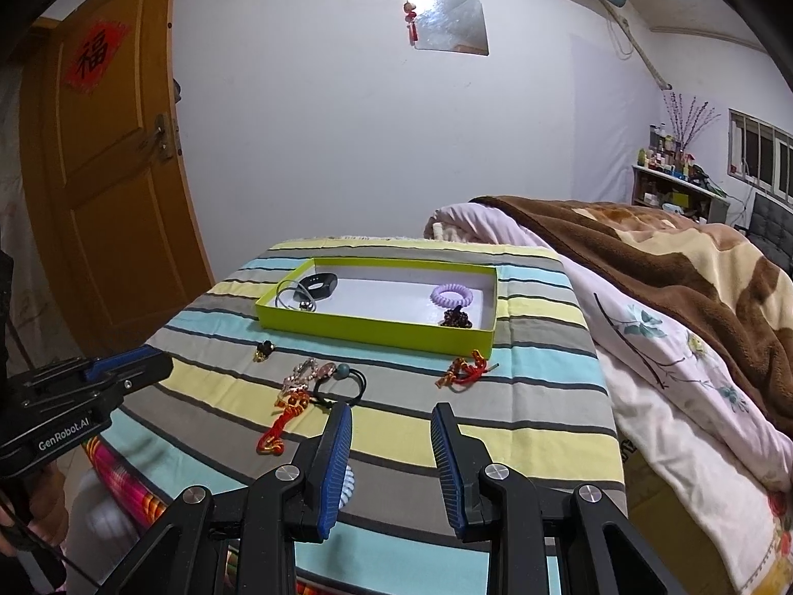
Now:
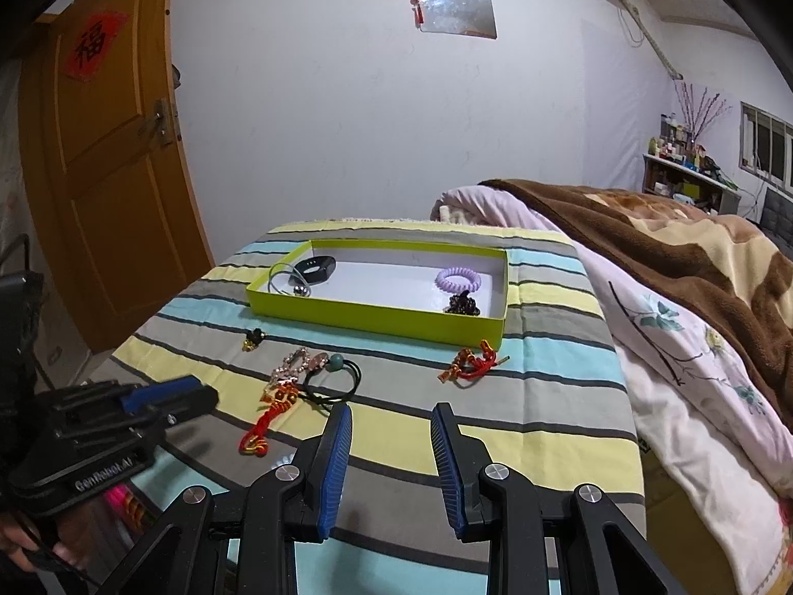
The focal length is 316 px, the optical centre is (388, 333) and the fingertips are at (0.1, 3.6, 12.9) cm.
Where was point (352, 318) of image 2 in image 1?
[355, 331]
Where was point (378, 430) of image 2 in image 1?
[382, 430]
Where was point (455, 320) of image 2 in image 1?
[449, 332]
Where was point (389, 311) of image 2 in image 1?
[388, 325]
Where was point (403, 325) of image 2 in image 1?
[401, 337]
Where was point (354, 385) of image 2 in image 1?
[360, 391]
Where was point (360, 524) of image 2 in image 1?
[366, 509]
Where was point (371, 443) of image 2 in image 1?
[376, 440]
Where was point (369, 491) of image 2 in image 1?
[374, 481]
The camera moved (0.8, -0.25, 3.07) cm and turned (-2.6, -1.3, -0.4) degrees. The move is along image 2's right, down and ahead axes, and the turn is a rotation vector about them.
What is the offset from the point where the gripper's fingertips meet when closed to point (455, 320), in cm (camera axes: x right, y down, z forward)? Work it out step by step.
Match in image 1: (449, 332)
Lens distortion: small
Corrected for the turn = (449, 332) rotated by (2.6, 1.3, 0.4) degrees = (457, 318)
Parallax in x = 457 - 455 = 2 px, too small to triangulate
Depth: about 26.1 cm
Right of the camera = (x - centre x) * depth / focal length = (455 - 388) * 26.1 / 316 = 5.5 cm
Down from the camera = (y - centre y) * depth / focal length = (320 - 333) * 26.1 / 316 = -1.1 cm
Offset = (right, down, depth) - fingertips = (5.5, -1.1, 26.1) - (0.1, 3.6, 12.9) = (5.4, -4.7, 13.2) cm
Would the fingertips close on that exact spot? no
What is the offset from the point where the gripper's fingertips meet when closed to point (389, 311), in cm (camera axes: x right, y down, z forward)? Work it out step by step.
Match in image 1: (388, 325)
Lens distortion: small
Corrected for the turn = (388, 325) rotated by (2.6, 1.3, 0.4) degrees = (395, 311)
Parallax in x = 395 - 389 = 6 px, too small to triangulate
Depth: about 27.9 cm
Right of the camera = (x - centre x) * depth / focal length = (389 - 388) * 27.9 / 316 = 0.1 cm
Down from the camera = (y - centre y) * depth / focal length = (311 - 333) * 27.9 / 316 = -1.9 cm
Offset = (right, down, depth) - fingertips = (0.1, -1.9, 27.9) - (0.1, 3.6, 12.9) = (0.0, -5.5, 15.0) cm
Would the fingertips close on that exact spot? no
